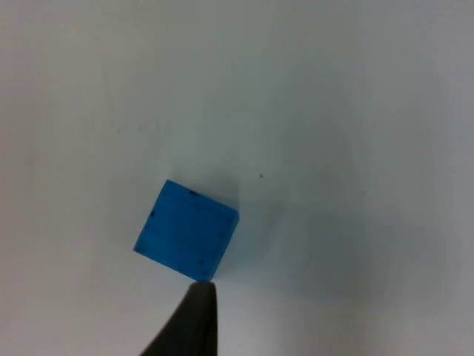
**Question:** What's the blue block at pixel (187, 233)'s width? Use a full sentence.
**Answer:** The blue block at pixel (187, 233) has a width of 5.2 centimetres.

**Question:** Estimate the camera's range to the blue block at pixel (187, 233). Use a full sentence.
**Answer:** The estimated depth of the blue block at pixel (187, 233) from the camera is 28.0 centimetres.

